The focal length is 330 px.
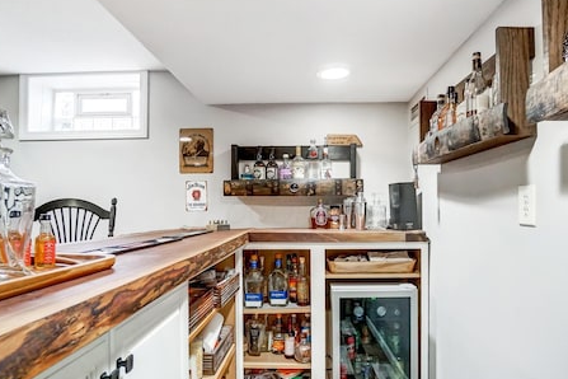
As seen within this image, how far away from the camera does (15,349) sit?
1.34 feet

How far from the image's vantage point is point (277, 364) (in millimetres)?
1982

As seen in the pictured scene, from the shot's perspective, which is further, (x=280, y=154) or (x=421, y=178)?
(x=280, y=154)

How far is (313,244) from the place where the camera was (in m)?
1.99

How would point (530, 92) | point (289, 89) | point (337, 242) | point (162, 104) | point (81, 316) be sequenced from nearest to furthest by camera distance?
point (81, 316) < point (530, 92) < point (337, 242) < point (289, 89) < point (162, 104)

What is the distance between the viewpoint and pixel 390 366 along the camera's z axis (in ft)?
6.43

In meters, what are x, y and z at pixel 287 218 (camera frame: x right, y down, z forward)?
(0.04, 0.23, 2.64)

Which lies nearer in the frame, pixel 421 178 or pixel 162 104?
pixel 421 178

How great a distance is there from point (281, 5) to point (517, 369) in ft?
5.22

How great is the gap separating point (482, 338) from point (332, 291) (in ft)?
2.58

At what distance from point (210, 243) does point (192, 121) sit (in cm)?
155

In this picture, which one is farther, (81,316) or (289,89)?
(289,89)

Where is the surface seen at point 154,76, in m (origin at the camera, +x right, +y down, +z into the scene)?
(-1.00, -0.87, 2.76)

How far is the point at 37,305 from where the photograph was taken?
52cm

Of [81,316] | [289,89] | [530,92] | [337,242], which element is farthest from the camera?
[289,89]

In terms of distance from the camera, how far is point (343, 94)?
2.41m

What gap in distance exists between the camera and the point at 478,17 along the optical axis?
4.50 feet

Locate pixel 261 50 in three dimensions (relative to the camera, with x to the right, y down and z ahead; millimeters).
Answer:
(-107, -692, 1734)

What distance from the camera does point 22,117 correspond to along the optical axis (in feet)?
9.22

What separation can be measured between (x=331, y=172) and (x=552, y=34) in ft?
5.89

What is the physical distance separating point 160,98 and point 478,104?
2309 mm

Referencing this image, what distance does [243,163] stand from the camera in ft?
8.77

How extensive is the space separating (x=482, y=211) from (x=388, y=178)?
1.22 metres
